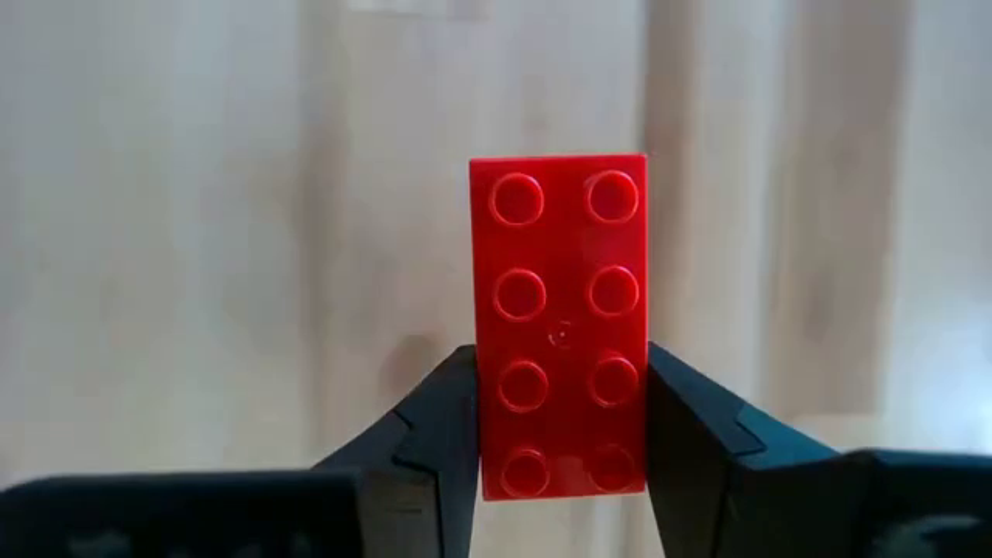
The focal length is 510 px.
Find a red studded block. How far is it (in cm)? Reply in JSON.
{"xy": [560, 206], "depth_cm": 8.9}
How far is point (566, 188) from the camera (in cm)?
8.9
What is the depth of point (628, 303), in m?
0.090
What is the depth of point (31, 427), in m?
0.144
